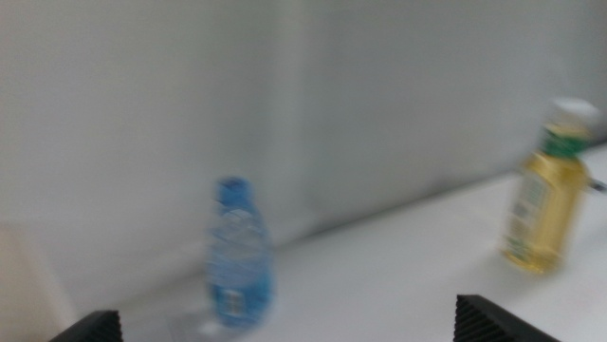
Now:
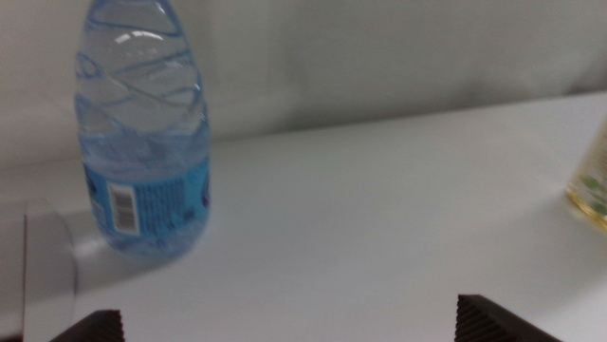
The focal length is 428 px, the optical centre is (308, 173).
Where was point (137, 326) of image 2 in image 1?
out of view
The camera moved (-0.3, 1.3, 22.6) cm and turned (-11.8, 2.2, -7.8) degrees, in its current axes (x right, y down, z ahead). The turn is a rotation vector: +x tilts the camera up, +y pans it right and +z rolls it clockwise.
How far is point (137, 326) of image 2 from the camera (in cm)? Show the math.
Same point in image 1: out of view, so can't triangulate
Estimated depth ≈ 21.3 cm
